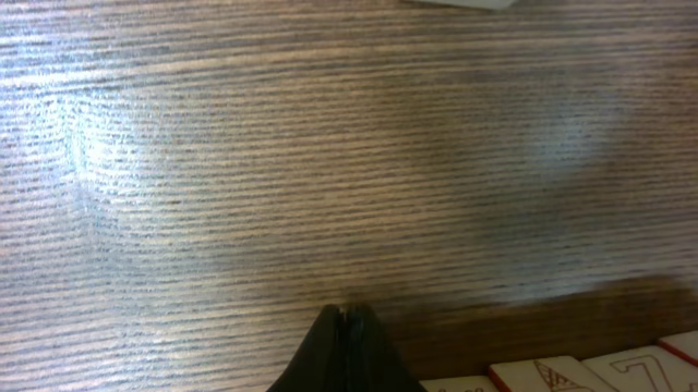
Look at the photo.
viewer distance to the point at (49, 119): 8.7 cm
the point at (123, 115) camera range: 8.9 cm
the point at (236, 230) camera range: 9.7 cm
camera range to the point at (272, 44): 9.1 cm
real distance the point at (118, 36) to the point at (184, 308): 7.3 cm
